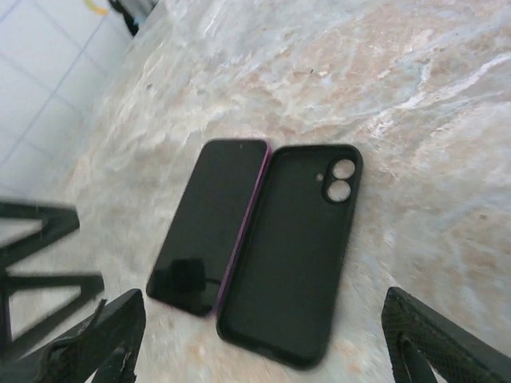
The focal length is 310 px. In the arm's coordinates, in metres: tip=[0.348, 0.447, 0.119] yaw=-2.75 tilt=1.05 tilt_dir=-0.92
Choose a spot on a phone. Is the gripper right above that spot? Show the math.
Phone: at (190, 271)
Going straight down, the gripper lands at: (342, 338)
Gap right in the picture ≈ -0.104 m
Gap up in the picture ≈ 0.049 m
Picture right, in the arm's axes = (cos(yaw), sin(yaw)) = (cos(-2.75), sin(-2.75)) = (-0.924, -0.382)
Picture up, in the arm's axes = (-sin(yaw), cos(yaw)) = (0.382, -0.924)
Move = gap right × picture right + gap up × picture up = -0.104 × (-0.924, -0.382) + 0.049 × (0.382, -0.924) = (0.115, -0.006) m
Goal = tip + move = (0.348, 0.447) + (0.115, -0.006) = (0.463, 0.441) m
Length of the move = √(0.115² + (-0.006)²) = 0.115 m
Lined up (within 0.02 m)? 0.115 ≥ 0.02, so no
